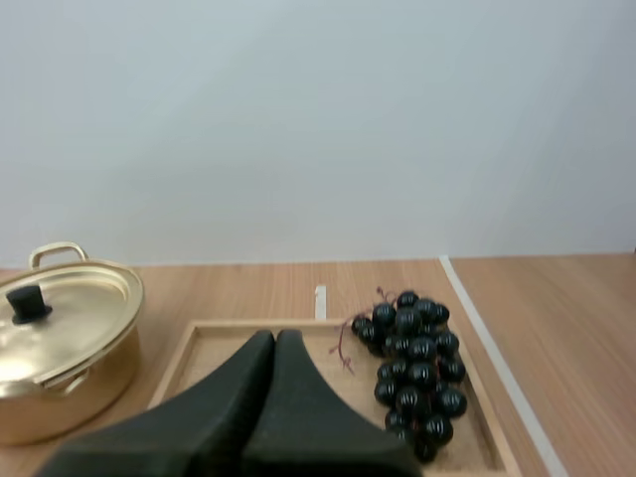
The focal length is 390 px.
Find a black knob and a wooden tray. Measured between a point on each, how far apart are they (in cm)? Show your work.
Black knob: at (27, 302), depth ≈ 30.0 cm
Wooden tray: at (478, 451), depth ≈ 26.8 cm
Difference in the image plane ≈ 35.6 cm
Depth difference = 30.0 − 26.8 = 3.2 cm
Distance = √(difference in the image plane² + depth difference²) = √(35.6² + 3.2²) = 35.7 cm
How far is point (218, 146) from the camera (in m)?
0.45
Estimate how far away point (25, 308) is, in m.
0.30
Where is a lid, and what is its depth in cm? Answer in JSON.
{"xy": [54, 328], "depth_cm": 30.0}
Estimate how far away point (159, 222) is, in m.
0.50
